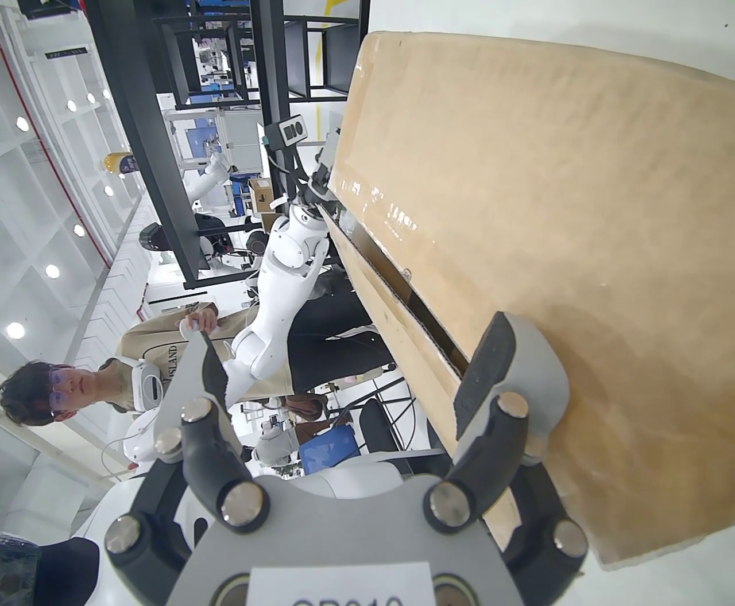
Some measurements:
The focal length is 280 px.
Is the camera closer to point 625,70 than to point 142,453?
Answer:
Yes
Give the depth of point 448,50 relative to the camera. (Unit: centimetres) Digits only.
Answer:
12.6
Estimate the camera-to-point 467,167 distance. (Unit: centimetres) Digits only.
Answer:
12.3
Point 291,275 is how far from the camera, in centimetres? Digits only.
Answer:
52.7
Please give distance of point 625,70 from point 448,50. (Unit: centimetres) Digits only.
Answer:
8.4
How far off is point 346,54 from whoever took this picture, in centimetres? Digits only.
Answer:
130.0
